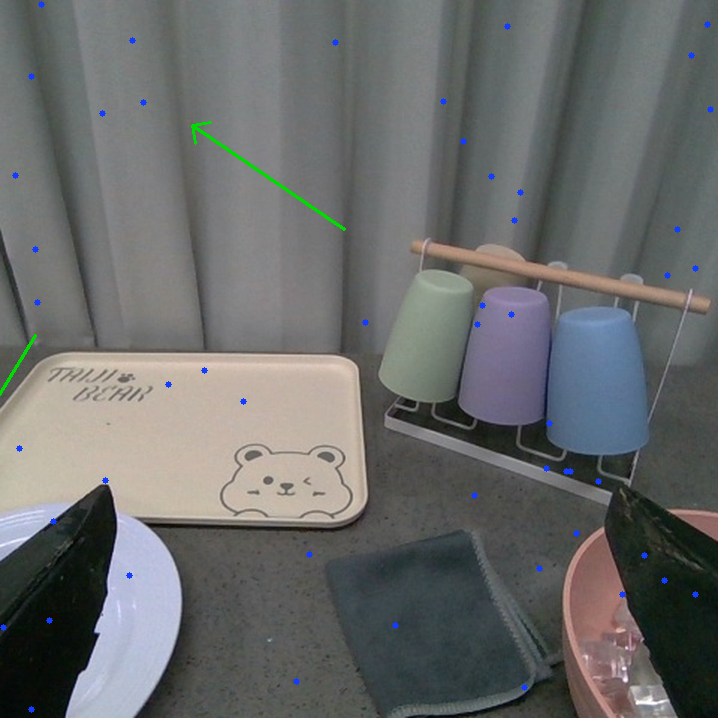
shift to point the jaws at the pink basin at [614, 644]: Right 18.3 cm and down 25.7 cm
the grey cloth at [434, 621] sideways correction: Right 8.3 cm
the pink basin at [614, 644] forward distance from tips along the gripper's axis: 15.2 cm
